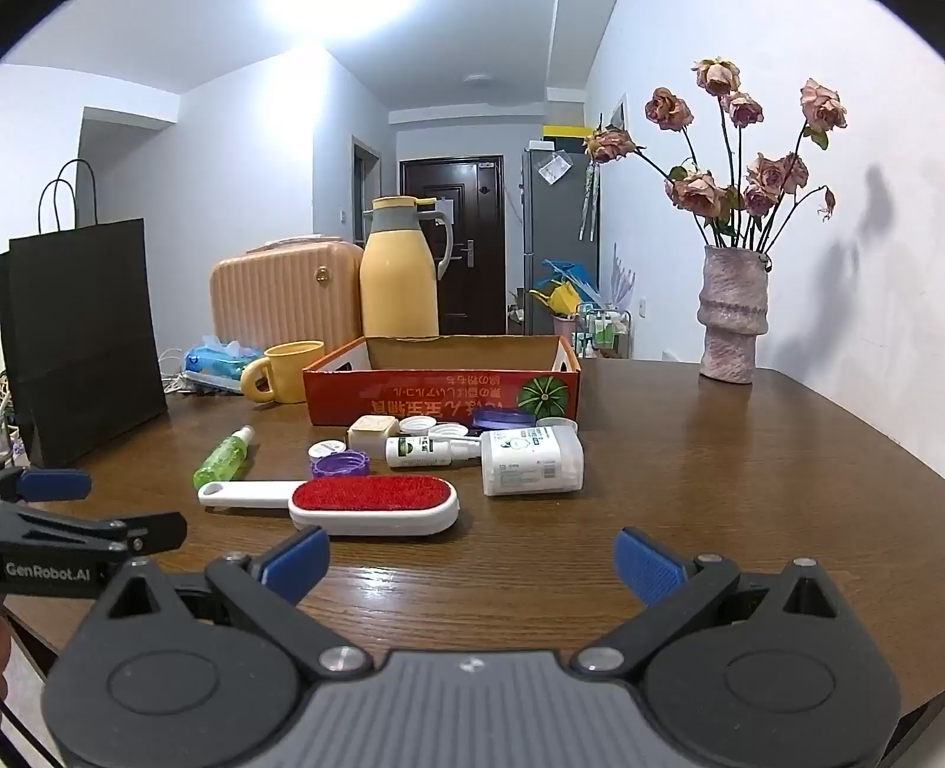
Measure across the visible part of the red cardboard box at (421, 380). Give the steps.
Physical span ~ 32.5 cm
Opposite edges: (304, 382), (579, 379)
Apparent span = sqrt((579 - 304)**2 + (382 - 379)**2) = 275 px
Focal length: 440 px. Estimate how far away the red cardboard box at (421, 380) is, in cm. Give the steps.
Depth = focal length * physical span / apparent span = 440 * 32.5 / 275 = 52.0 cm
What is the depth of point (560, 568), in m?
0.28
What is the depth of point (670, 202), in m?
1.47
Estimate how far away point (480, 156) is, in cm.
424.1
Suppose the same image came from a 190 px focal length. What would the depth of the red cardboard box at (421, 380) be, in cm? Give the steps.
Depth = focal length * physical span / apparent span = 190 * 32.5 / 275 = 22.5 cm
